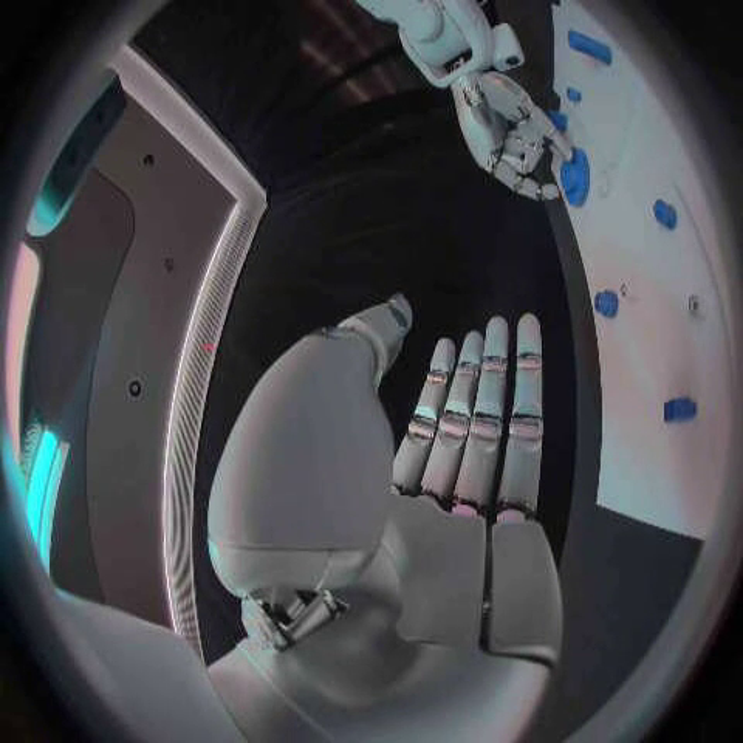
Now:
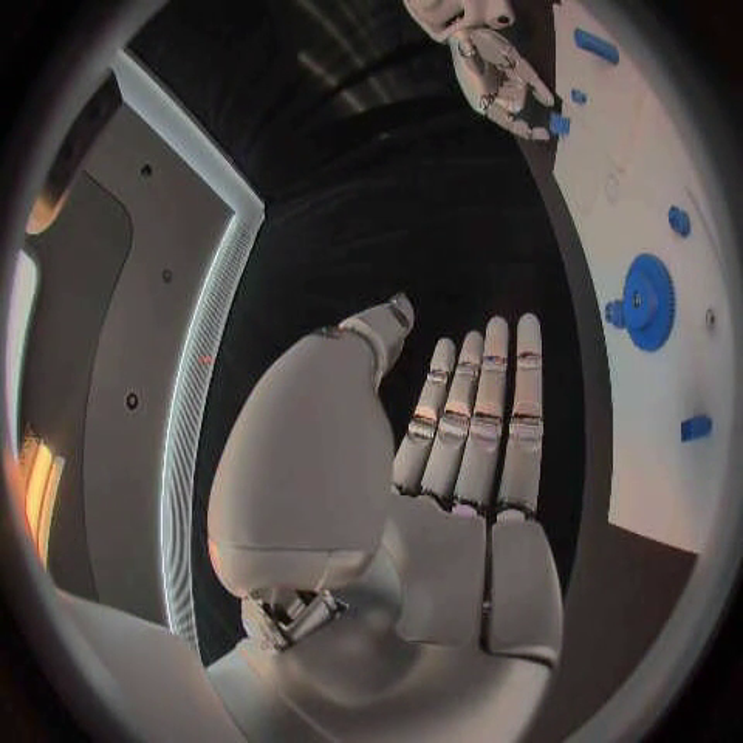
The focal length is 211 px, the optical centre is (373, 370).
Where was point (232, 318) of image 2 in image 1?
[234, 306]
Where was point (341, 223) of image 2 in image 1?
[343, 213]
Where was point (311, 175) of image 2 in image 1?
[314, 165]
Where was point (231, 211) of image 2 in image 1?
[233, 199]
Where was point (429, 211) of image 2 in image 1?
[432, 203]
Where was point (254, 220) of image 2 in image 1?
[256, 209]
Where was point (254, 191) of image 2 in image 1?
[256, 179]
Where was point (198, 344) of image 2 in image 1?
[200, 332]
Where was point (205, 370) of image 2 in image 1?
[206, 359]
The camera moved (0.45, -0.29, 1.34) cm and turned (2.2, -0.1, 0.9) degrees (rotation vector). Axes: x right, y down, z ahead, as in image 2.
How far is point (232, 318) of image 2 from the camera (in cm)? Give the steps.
In image 1: (234, 306)
Lens distortion: too large to triangulate
Depth by eye ≈ 115.1 cm
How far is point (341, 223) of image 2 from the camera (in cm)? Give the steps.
In image 1: (343, 213)
Lens distortion: too large to triangulate
Depth by eye ≈ 97.0 cm
